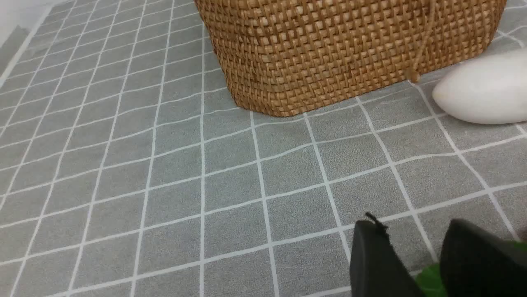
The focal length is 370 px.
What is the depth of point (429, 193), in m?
0.254
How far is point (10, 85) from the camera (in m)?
0.534
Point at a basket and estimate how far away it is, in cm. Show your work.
Pixel: (310, 53)
Edge pixels: (218, 58), (469, 58)
Apparent size = 469 - 218 = 251 px
Actual size: about 22.4 cm
Depth = focal length * actual size / apparent size = 370 * 22.4 / 251 = 33.0 cm
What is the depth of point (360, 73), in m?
0.320
